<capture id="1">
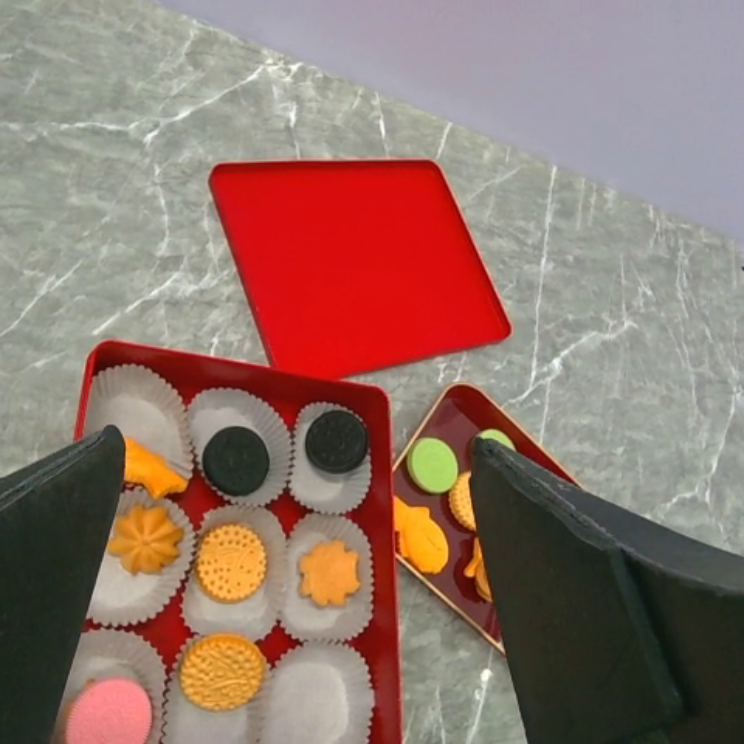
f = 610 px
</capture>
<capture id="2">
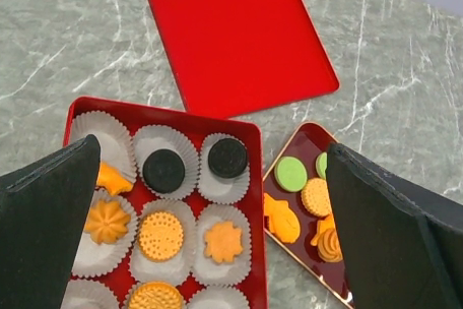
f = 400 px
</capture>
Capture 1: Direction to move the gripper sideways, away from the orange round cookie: right.
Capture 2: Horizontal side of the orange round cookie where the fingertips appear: right
